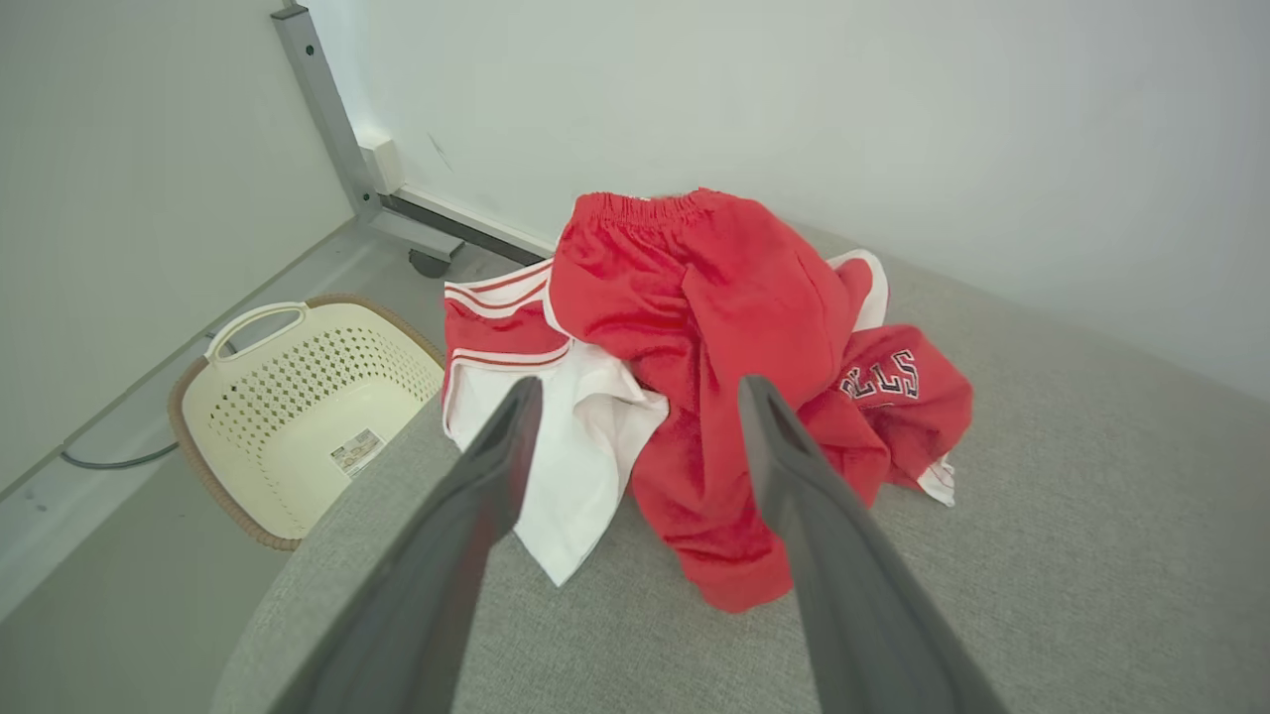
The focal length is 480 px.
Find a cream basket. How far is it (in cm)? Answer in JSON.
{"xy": [328, 361], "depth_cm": 63.5}
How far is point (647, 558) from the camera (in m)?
0.232
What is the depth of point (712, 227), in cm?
24.8
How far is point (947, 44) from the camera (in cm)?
39.9
